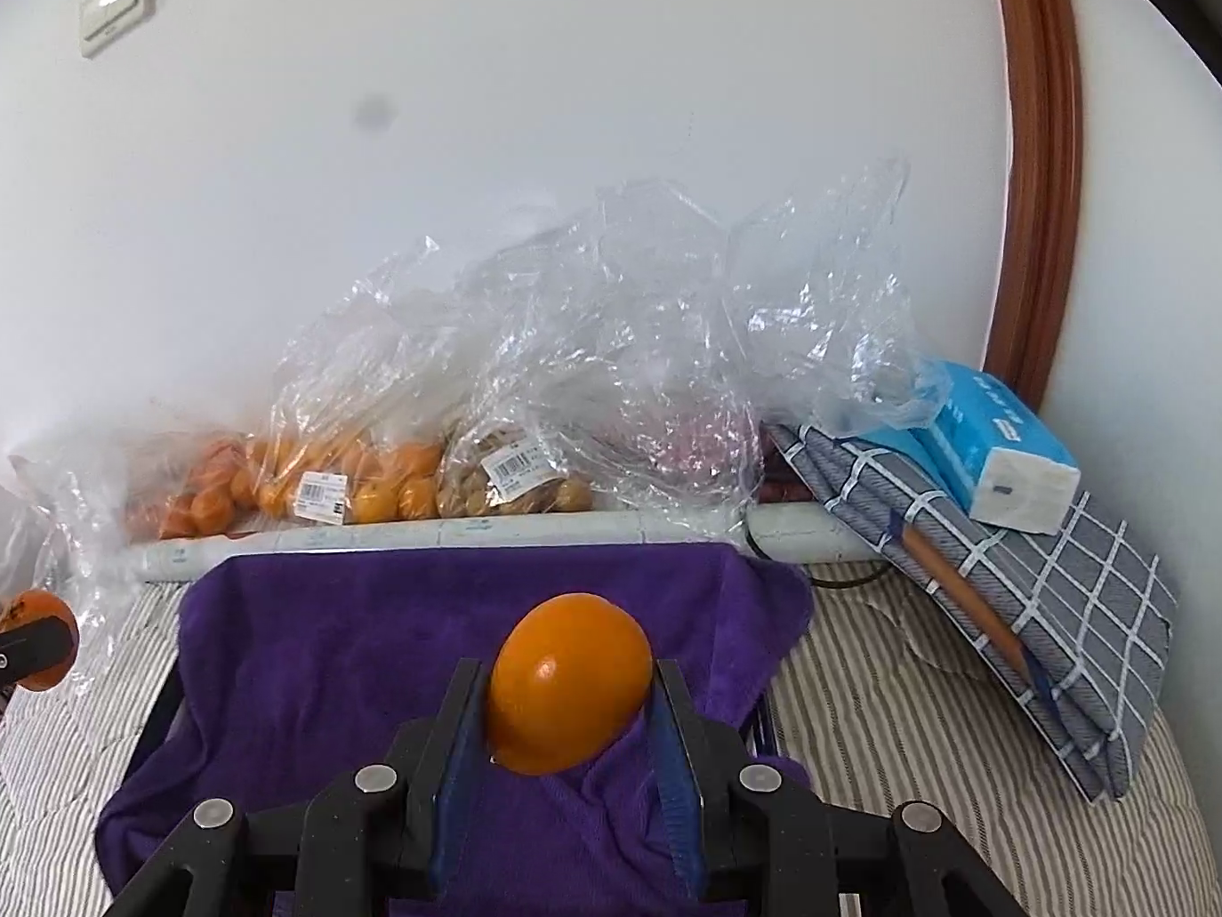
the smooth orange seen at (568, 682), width 30 millimetres
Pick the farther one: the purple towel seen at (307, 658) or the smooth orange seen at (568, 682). The purple towel
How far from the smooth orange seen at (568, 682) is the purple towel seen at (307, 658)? 253 millimetres
